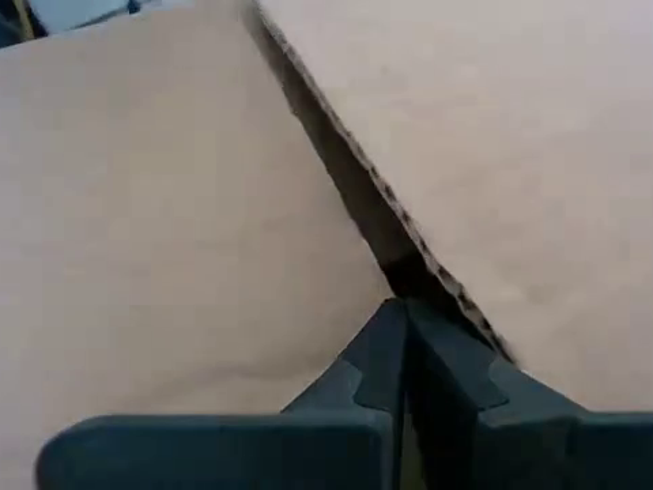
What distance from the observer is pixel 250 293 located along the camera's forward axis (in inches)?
4.80

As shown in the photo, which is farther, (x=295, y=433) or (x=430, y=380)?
(x=430, y=380)

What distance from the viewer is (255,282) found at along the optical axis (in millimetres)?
124

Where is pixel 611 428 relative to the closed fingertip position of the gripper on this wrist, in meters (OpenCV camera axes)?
(0.002, -0.005, -0.075)

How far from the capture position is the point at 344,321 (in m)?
0.116

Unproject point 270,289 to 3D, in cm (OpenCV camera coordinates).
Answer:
(-1.5, 1.2, 12.2)

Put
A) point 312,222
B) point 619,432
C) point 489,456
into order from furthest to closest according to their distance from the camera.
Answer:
1. point 312,222
2. point 489,456
3. point 619,432

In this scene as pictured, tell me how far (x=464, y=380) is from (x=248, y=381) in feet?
0.200

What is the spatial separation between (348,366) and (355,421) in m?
0.036

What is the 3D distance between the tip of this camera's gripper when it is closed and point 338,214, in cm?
4.3

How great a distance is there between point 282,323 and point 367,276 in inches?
1.04

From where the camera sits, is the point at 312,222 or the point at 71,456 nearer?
the point at 71,456

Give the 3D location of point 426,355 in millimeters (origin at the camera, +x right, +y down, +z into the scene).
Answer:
(19, 21, 81)

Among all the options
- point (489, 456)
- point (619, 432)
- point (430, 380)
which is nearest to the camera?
point (619, 432)

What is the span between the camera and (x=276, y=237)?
0.132 metres

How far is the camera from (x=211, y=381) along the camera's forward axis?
11.0cm

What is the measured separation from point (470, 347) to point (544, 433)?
0.035m

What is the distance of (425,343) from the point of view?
0.267 feet

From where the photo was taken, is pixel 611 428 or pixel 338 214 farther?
pixel 338 214

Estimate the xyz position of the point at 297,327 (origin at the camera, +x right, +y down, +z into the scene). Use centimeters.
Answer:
(-0.7, 2.1, 11.5)

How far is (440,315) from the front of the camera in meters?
0.092

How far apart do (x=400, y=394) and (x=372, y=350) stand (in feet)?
0.033

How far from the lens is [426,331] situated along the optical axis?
0.277 ft

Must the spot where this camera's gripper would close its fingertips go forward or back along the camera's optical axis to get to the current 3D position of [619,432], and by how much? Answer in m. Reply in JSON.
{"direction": "back", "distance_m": 0.075}

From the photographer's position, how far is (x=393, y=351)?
2.95 inches

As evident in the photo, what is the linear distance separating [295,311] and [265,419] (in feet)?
0.272
